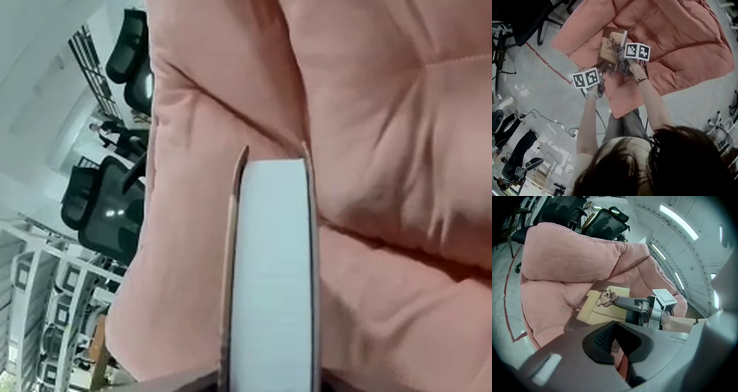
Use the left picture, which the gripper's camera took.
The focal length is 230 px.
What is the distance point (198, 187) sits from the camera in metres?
0.248

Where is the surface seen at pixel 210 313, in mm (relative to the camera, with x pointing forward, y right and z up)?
(237, -44, -134)

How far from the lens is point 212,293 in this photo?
23.7 cm

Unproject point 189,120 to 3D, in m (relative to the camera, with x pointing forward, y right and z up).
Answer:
(0.266, -0.064, 0.088)

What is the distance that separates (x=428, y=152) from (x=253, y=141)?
171 millimetres

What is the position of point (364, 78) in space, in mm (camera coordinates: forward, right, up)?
(156, 84, 93)

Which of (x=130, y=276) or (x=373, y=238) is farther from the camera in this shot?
(x=130, y=276)

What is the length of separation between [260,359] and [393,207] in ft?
0.507

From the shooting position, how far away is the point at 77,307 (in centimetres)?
161.9

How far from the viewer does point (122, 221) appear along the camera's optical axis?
1.200 meters

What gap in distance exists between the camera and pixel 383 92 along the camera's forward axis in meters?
0.148

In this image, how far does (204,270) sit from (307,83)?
8.56 inches

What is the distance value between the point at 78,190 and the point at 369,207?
1.471 m

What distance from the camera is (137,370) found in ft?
0.780

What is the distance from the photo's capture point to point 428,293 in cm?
12.8

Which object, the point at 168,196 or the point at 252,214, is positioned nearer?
the point at 252,214

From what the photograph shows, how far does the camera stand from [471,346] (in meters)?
0.082

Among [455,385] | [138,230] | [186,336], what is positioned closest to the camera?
[455,385]

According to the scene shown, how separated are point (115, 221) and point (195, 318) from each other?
1.179m

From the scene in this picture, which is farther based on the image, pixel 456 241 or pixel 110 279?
pixel 110 279

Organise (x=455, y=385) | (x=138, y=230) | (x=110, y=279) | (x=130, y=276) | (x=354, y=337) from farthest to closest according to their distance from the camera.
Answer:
1. (x=110, y=279)
2. (x=138, y=230)
3. (x=130, y=276)
4. (x=354, y=337)
5. (x=455, y=385)

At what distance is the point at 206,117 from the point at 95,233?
1.293 m

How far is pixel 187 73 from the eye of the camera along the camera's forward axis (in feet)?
0.874
